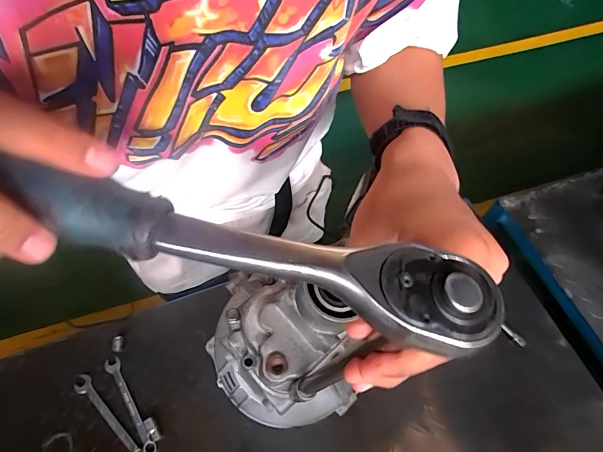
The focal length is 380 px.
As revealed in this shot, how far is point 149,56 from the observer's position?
0.271 meters

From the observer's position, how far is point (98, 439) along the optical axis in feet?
2.114

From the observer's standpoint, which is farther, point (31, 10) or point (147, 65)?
point (147, 65)

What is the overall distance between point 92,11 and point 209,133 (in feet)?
0.530

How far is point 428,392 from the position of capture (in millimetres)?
677

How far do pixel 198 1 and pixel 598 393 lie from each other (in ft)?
2.748

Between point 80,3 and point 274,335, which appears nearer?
point 80,3

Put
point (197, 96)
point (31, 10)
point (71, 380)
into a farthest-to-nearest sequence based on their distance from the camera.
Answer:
point (71, 380) > point (197, 96) > point (31, 10)

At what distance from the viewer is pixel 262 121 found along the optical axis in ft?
1.220

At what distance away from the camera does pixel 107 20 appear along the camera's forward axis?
24.2cm

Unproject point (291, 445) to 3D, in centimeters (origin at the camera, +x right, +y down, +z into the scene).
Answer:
(-1.8, 38.1, 65.6)

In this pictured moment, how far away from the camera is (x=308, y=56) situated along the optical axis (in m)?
0.324

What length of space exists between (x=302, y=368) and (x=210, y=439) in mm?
408

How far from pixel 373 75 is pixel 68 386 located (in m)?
0.718

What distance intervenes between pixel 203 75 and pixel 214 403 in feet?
1.928

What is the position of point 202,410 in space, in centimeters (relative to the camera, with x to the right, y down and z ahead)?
(-17.9, 33.3, 67.8)

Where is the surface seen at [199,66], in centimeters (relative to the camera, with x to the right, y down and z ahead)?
(-7.9, -12.4, 29.9)

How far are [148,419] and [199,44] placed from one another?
63.2 cm

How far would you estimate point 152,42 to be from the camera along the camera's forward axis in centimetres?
26.3

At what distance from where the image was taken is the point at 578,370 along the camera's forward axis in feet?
2.272

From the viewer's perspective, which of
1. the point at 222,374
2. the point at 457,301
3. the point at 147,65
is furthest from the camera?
the point at 222,374

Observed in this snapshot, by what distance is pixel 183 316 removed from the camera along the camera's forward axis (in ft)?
2.438
